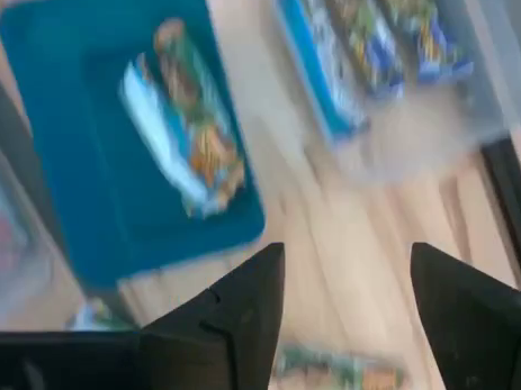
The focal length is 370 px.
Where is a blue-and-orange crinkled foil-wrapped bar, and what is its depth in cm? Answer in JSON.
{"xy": [364, 29], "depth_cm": 28.6}
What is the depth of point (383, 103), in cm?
30.9
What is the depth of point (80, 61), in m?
0.29
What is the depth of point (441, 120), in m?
0.32
